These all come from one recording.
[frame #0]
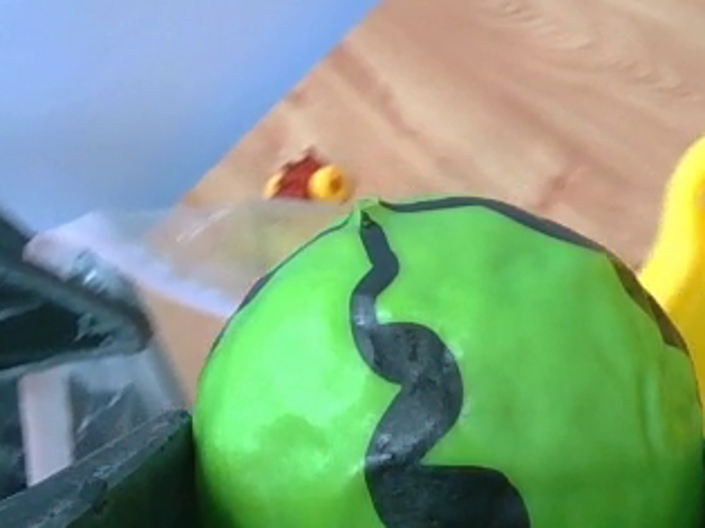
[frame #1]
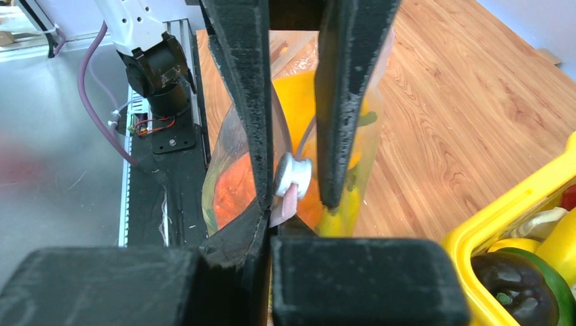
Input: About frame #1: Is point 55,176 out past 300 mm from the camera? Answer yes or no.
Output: yes
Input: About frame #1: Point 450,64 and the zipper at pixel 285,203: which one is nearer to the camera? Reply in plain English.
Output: The closer one is the zipper at pixel 285,203.
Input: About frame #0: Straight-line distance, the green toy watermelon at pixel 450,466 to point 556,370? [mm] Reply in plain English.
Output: Just about 18 mm.
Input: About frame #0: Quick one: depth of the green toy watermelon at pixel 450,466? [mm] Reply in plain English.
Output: About 111 mm from the camera.
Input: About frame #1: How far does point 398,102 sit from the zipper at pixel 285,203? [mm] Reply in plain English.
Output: ~502 mm
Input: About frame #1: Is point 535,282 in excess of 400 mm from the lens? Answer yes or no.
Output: no
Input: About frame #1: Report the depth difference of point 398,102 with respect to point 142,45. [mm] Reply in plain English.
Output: Point 398,102 is 150 mm farther back.
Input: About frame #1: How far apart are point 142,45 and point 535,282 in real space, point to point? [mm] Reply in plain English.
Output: Approximately 478 mm.
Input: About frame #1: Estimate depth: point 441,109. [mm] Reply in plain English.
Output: Estimated at 526 mm.
